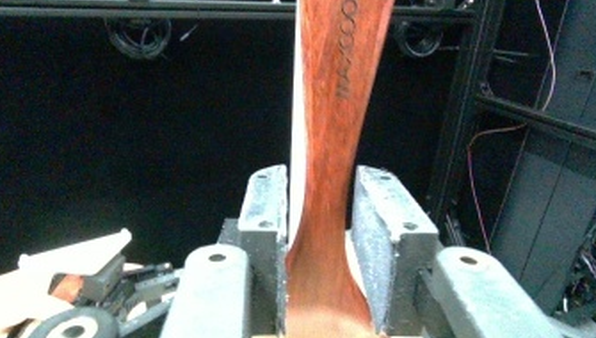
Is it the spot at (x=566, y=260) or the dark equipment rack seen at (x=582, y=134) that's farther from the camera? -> The spot at (x=566, y=260)
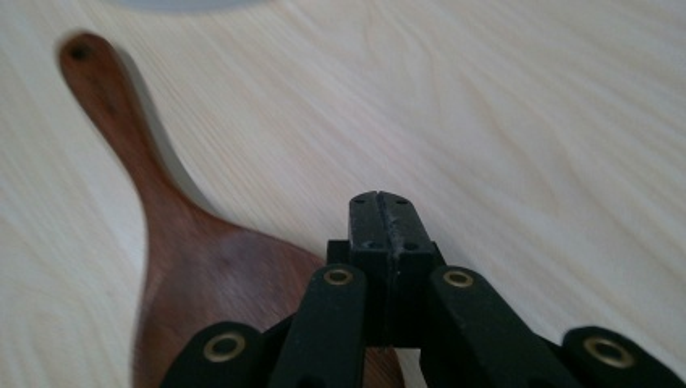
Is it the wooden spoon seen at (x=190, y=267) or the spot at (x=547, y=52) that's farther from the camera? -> The spot at (x=547, y=52)
